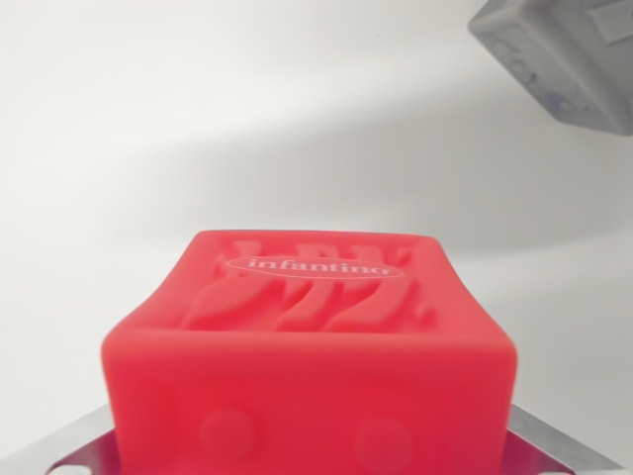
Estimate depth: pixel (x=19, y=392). 0.244 meters
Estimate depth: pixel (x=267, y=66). 0.200 meters
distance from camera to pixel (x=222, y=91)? 0.202 meters
